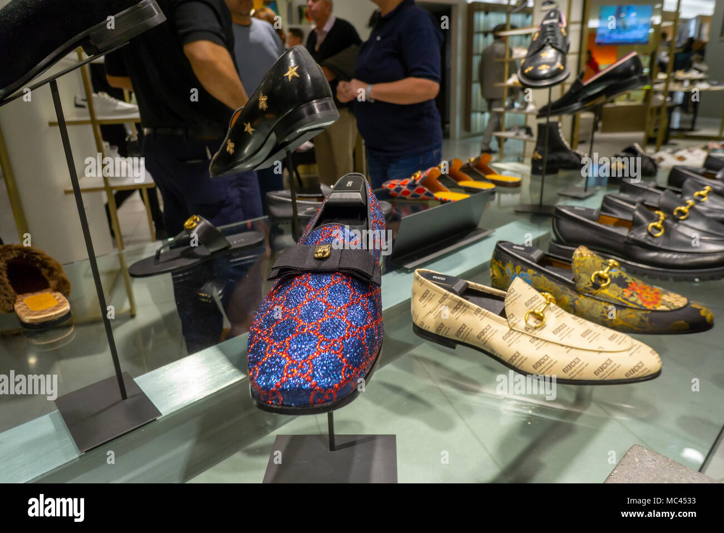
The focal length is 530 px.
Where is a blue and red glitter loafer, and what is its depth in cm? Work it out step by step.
Location: (322, 309)
Endpoints: (289, 413), (363, 176)
Size in pixels = √((363 − 289)² + (413 − 176)²) = 248 px
Real size ≈ 24.6 cm
Depth = focal length × real size / size in pixels = 530 × 24.6 / 248 = 52.6 cm
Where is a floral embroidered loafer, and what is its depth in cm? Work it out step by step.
Location: (598, 291)
Endpoints: (492, 258), (712, 325)
Size in pixels = √((712 − 492)² + (325 − 258)²) = 230 px
Real size ≈ 29.4 cm
Depth = focal length × real size / size in pixels = 530 × 29.4 / 230 = 67.7 cm
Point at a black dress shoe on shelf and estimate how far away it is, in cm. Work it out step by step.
Location: (277, 116)
Endpoints: (218, 175), (321, 69)
Size in pixels = √((321 − 218)² + (175 − 69)²) = 148 px
Real size ≈ 20.5 cm
Depth = focal length × real size / size in pixels = 530 × 20.5 / 148 = 73.4 cm
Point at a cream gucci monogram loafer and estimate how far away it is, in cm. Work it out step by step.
Location: (527, 332)
Endpoints: (412, 295), (659, 373)
Size in pixels = √((659 − 412)² + (373 − 295)²) = 259 px
Real size ≈ 30.2 cm
Depth = focal length × real size / size in pixels = 530 × 30.2 / 259 = 61.8 cm
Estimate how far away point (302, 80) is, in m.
0.72
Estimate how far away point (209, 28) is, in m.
0.90
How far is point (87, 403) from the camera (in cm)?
61.4
